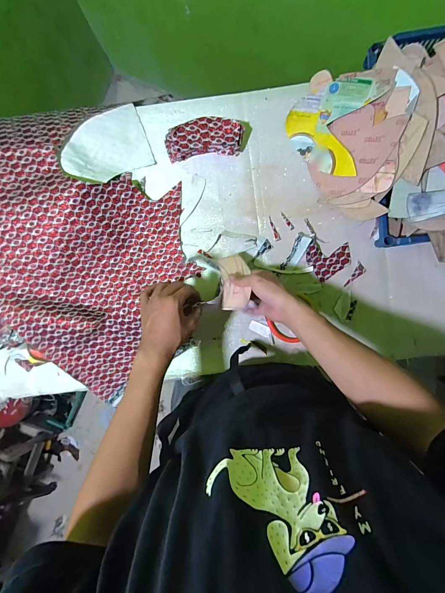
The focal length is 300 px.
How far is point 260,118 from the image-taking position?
62.5 centimetres

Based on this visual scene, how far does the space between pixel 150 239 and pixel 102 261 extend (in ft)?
0.36

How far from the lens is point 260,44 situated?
2.939ft

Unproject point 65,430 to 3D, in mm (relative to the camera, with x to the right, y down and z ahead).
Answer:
(-754, 647, 1429)

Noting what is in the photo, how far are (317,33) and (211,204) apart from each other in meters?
0.62

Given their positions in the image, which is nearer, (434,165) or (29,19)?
(434,165)

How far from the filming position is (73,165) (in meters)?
0.60

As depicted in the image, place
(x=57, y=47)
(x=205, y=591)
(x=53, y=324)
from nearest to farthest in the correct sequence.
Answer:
(x=205, y=591) < (x=53, y=324) < (x=57, y=47)

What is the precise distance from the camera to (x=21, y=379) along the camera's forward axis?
0.68 m

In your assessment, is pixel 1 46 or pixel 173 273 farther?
pixel 1 46

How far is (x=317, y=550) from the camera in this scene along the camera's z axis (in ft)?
0.64

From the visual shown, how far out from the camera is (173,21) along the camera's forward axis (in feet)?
3.07

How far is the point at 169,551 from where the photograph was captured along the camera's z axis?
0.22 meters

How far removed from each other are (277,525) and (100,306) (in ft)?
1.78

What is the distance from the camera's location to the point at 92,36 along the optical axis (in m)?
1.11

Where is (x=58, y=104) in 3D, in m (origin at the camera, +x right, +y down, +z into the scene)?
(-0.622, -0.731, 1.131)

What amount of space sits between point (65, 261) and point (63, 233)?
0.183ft

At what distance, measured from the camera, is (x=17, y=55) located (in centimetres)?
89.4

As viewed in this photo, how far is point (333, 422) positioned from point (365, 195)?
43.7 centimetres

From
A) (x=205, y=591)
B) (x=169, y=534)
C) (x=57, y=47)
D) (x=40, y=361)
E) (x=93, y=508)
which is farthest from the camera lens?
(x=57, y=47)

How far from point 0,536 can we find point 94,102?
1.90 meters

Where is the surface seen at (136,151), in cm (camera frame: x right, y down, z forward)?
(-18.6, -31.4, 64.1)
